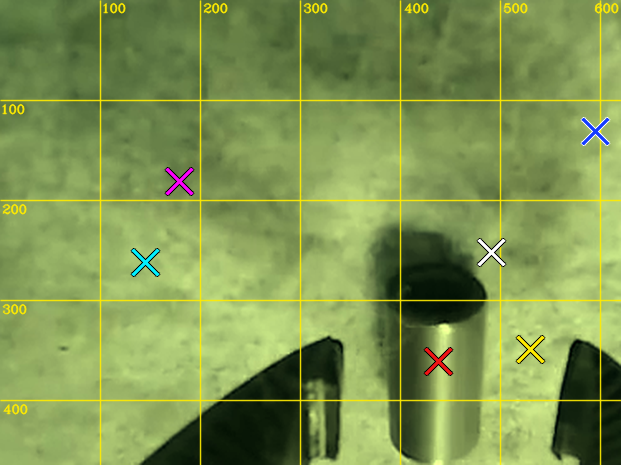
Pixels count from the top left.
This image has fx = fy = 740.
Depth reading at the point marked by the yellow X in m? 0.150
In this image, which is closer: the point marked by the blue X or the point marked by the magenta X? point marked by the blue X
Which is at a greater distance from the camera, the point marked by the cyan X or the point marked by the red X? point marked by the cyan X
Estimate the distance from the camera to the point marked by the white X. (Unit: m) 0.139
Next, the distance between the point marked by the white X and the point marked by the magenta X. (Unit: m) 0.060
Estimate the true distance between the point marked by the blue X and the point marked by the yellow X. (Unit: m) 0.050
